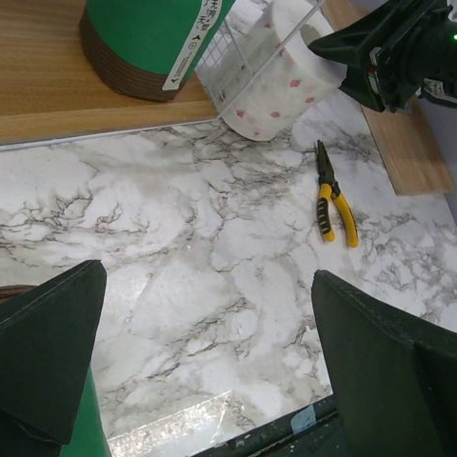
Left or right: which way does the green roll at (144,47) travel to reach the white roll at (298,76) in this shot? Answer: right
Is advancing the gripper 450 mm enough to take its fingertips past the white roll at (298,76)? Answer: yes
